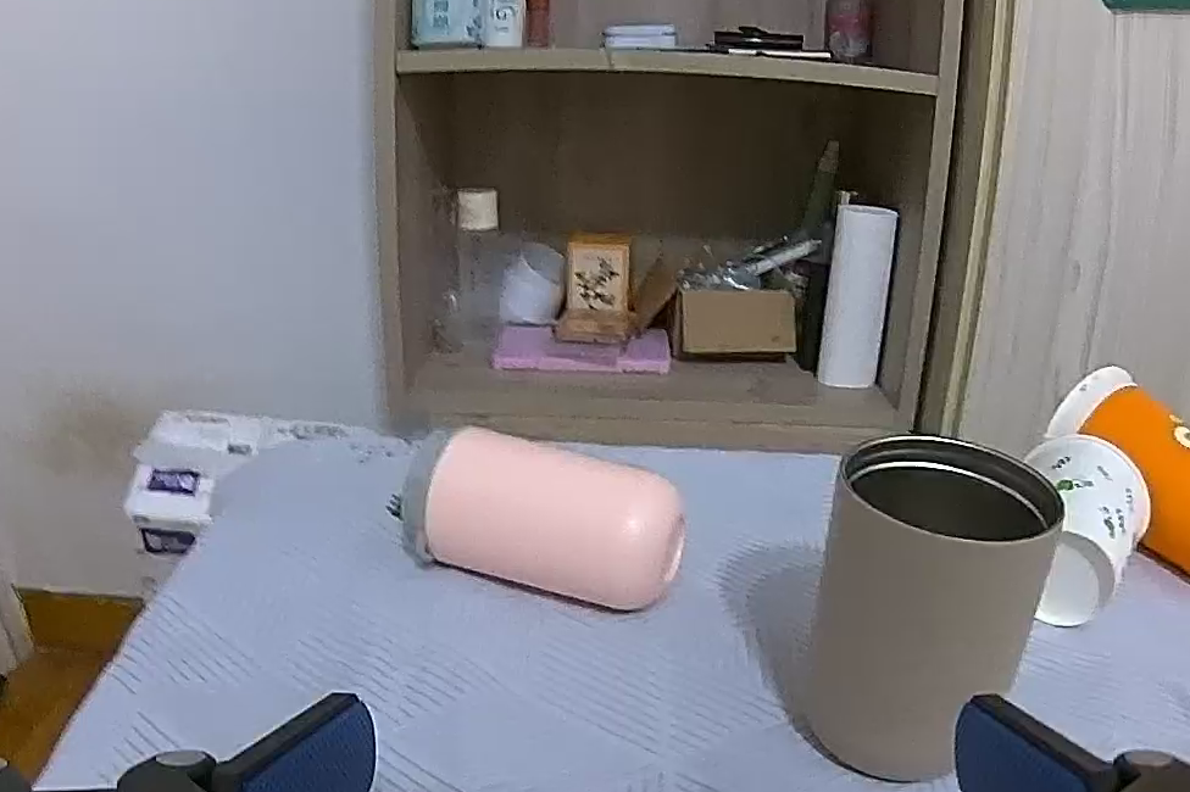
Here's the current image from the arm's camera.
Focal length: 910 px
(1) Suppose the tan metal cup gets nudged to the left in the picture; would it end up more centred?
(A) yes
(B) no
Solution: A
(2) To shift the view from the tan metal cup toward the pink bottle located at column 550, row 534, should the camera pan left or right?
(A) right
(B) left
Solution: B
